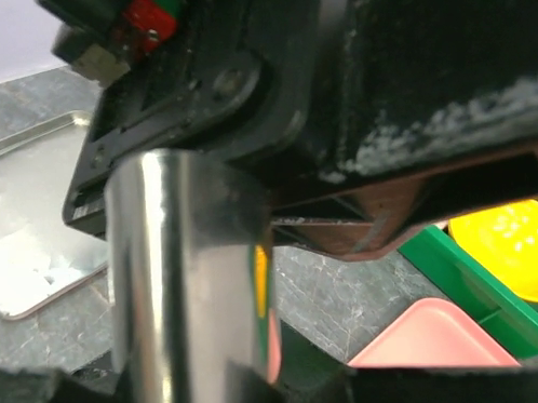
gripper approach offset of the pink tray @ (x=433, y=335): 9.3 centimetres.
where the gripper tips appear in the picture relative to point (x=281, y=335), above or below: Above.
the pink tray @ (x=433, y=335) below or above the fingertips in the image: Below.
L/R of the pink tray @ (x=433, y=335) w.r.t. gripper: Right.
